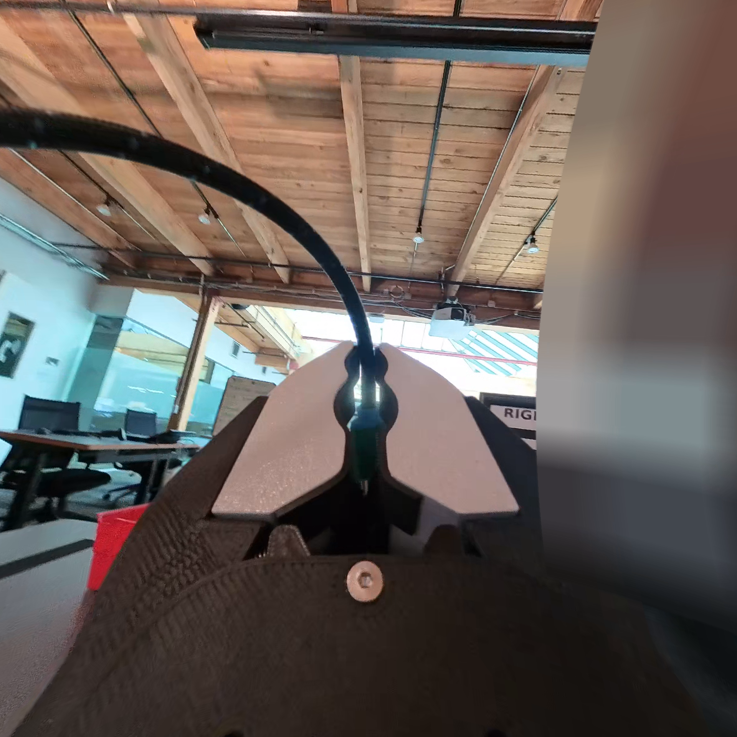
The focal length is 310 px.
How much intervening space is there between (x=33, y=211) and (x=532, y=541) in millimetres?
6024

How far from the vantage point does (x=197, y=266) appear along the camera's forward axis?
451.5 cm

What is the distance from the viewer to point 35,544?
1.924 feet

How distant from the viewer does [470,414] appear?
8.8 cm

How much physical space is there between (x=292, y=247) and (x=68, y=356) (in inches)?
149.54

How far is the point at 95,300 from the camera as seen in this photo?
16.229 feet

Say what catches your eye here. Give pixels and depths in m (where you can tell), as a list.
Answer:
- red bin (115, 546)
- wooden plank ceiling (399, 139): 2.571 m
- black HDMI cable (247, 199)
- pale worktop (36, 590): 0.442 m

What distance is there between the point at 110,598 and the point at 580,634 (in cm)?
7.3

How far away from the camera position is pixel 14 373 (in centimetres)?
396.5

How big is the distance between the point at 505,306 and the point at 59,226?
20.557ft

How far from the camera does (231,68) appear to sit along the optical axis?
2223 millimetres

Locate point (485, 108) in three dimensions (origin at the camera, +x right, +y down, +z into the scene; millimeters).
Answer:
(855, -1903, 2263)

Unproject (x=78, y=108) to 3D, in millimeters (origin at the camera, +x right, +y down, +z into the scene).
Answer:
(-2483, -2223, 2647)

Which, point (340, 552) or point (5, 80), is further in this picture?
point (5, 80)

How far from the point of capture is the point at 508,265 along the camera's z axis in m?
3.969

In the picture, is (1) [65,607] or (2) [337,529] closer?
(2) [337,529]

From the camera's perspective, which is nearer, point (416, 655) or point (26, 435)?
point (416, 655)

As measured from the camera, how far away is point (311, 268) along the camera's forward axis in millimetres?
3945
